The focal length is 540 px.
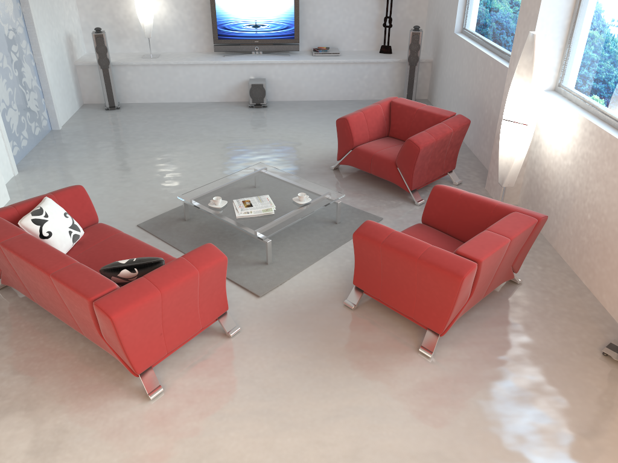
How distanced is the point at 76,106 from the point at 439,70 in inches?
218

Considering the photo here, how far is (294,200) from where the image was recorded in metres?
4.97

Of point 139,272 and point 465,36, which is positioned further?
point 465,36

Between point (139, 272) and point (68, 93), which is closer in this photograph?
point (139, 272)

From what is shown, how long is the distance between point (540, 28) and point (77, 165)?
17.0 ft

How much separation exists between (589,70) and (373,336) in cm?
289

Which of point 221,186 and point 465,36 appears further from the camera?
point 465,36

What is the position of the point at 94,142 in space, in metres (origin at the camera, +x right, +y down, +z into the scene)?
(-2.82, -1.17, 7.03)

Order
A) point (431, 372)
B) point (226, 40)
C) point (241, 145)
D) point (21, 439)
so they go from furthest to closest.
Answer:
point (226, 40) → point (241, 145) → point (431, 372) → point (21, 439)

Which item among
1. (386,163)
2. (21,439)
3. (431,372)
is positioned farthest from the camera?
(386,163)

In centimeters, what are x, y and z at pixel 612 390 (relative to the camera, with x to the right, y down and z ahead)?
(193, 102, 341)

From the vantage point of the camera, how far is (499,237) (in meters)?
3.60

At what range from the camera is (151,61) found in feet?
26.7

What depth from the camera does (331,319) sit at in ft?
13.1

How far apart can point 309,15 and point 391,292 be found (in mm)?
6127

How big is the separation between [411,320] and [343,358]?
577mm

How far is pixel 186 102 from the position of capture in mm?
8532

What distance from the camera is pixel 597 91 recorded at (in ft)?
14.3

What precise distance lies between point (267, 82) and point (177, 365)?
5869 millimetres

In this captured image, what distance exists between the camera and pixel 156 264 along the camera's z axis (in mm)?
3387

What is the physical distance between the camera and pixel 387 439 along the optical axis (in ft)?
10.1

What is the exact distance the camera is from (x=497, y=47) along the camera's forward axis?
6.25 meters

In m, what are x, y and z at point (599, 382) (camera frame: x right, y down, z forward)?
(1.88, 0.98, 3.47)
